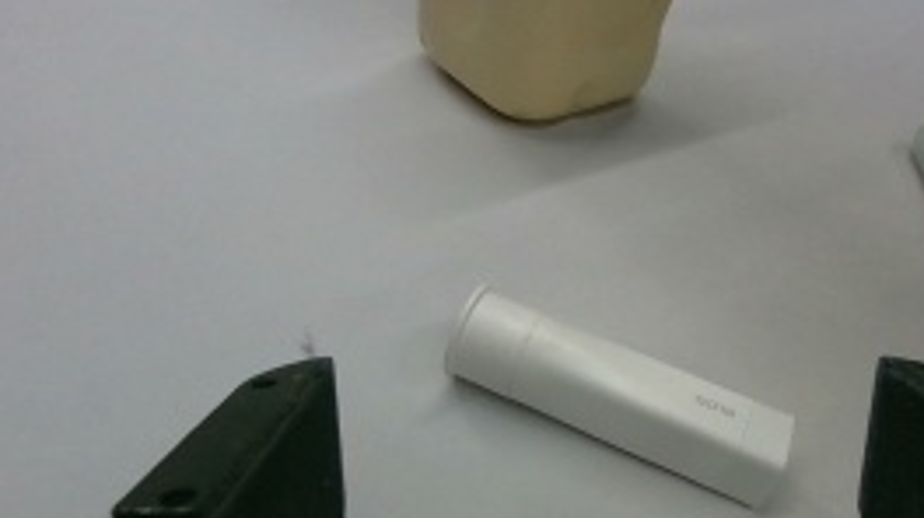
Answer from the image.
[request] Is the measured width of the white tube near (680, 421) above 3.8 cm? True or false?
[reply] False.
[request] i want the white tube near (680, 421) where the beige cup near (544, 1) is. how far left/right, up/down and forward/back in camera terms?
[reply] Left 3.3 cm, up 14.0 cm and forward 7.8 cm.
